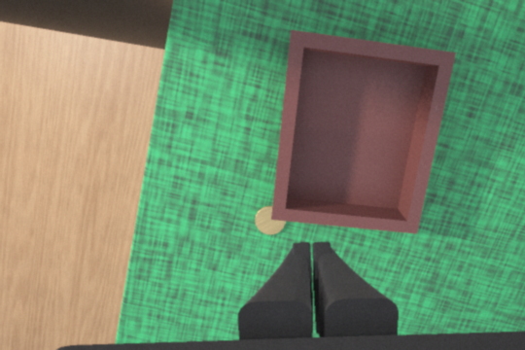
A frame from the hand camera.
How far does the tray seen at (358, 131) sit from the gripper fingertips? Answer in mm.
Around 123 millimetres
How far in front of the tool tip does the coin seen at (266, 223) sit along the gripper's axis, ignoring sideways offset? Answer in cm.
Around 11.2 centimetres
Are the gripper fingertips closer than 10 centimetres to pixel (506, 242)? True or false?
False
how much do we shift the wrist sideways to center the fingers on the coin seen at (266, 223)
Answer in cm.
2.7 centimetres left
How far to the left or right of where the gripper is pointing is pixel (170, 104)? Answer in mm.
85 millimetres left
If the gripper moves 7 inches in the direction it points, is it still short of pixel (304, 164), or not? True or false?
False
